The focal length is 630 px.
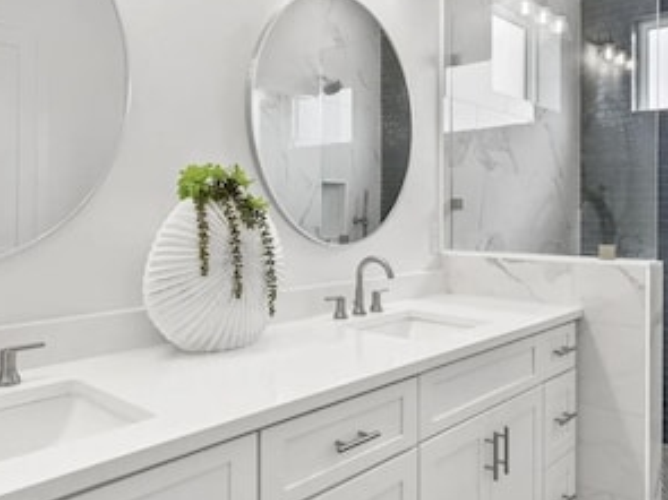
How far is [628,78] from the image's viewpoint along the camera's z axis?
247 cm

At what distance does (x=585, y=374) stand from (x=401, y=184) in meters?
0.88

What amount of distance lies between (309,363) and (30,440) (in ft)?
1.89

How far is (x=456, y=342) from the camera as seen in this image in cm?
158

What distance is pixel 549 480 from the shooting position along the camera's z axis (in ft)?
6.71

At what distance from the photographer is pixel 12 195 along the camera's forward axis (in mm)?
1232

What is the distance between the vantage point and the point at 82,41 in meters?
1.33

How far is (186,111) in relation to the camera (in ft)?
5.21

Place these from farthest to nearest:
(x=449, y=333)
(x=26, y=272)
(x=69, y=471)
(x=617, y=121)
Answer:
1. (x=617, y=121)
2. (x=449, y=333)
3. (x=26, y=272)
4. (x=69, y=471)

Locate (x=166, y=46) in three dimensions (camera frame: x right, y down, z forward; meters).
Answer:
(-0.43, -0.52, 1.52)

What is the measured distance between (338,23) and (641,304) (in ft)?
4.30

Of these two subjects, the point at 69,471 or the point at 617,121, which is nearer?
the point at 69,471

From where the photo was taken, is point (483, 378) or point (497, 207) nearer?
point (483, 378)

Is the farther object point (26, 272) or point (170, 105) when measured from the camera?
point (170, 105)

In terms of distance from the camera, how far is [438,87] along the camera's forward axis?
259 cm

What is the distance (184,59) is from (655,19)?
1865 millimetres

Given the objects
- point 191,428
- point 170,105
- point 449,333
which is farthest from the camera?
point 449,333

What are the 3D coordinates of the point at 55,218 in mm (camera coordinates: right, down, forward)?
(-614, -71, 1303)

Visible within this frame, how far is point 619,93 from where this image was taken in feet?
8.13

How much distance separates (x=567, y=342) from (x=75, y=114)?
1.66m

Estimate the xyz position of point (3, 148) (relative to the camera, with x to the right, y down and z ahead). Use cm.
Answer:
(-69, -21, 121)

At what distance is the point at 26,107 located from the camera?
49.0 inches

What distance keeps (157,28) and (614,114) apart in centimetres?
179
